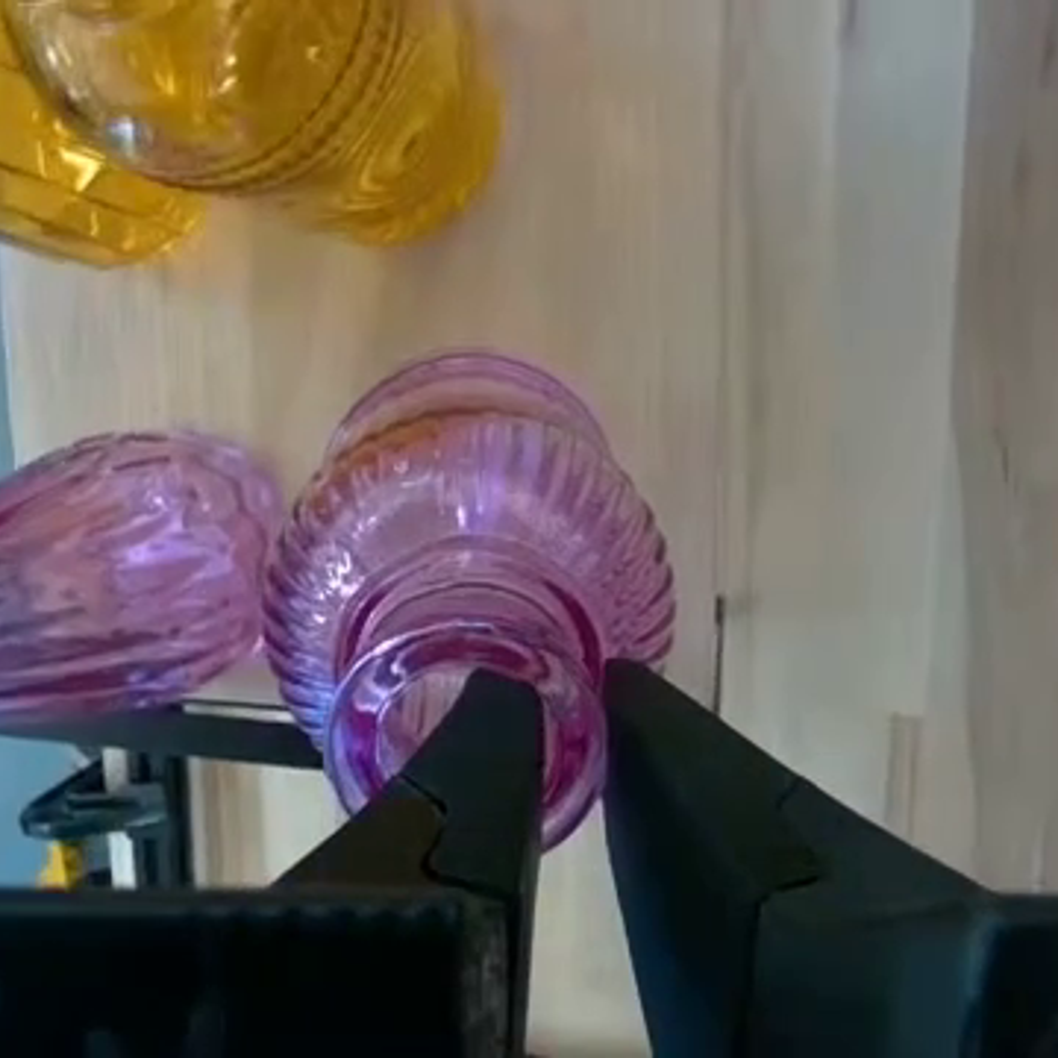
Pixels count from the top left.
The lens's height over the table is 37.8 cm.
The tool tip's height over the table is 27.4 cm.
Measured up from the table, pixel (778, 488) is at 0.0 cm.
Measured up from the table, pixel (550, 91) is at 14.6 cm.
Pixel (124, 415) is 14.7 cm above the table.
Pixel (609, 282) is 14.6 cm above the table.
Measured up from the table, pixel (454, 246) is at 14.6 cm.
